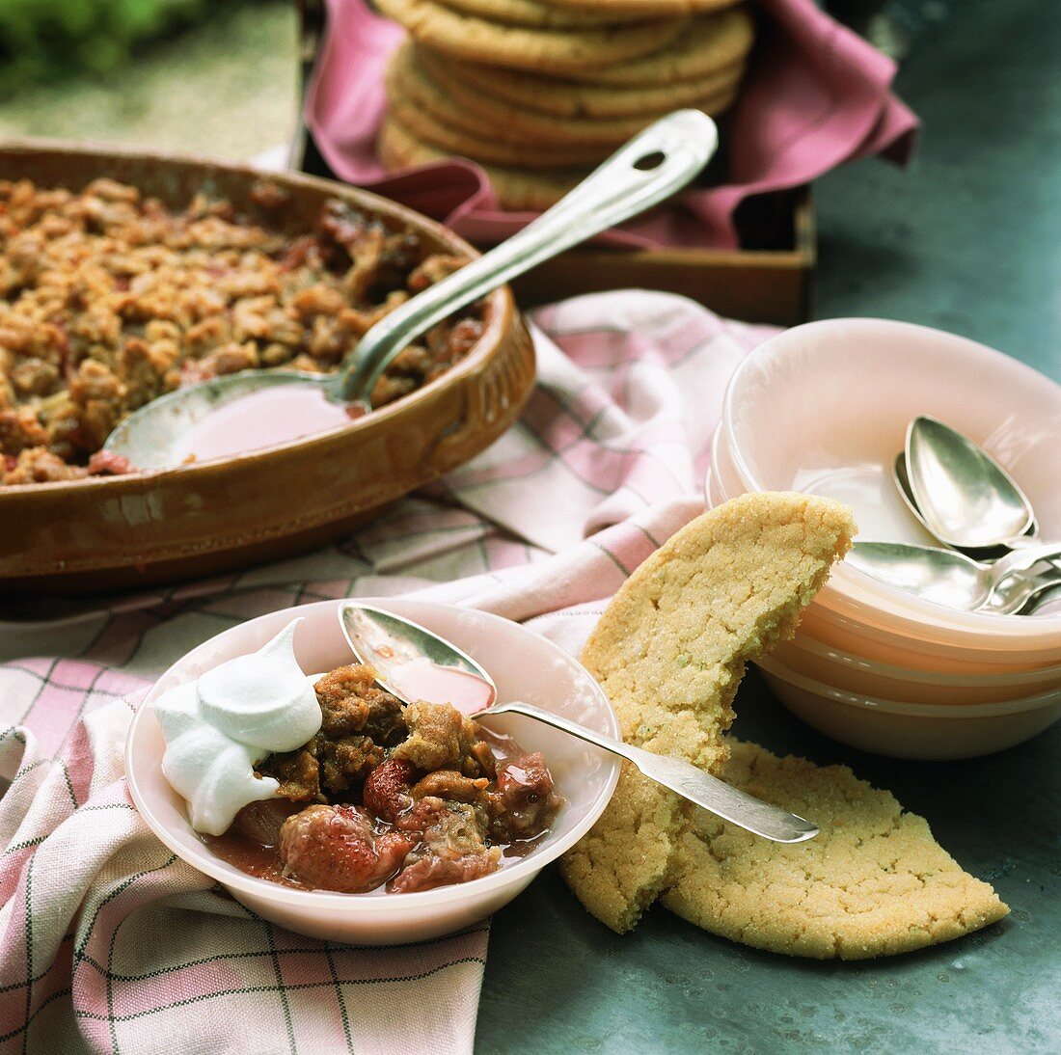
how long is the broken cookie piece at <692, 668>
112 millimeters
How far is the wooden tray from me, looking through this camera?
703 millimeters
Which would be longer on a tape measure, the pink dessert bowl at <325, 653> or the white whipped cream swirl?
The pink dessert bowl
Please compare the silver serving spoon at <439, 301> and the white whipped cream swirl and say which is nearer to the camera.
The white whipped cream swirl
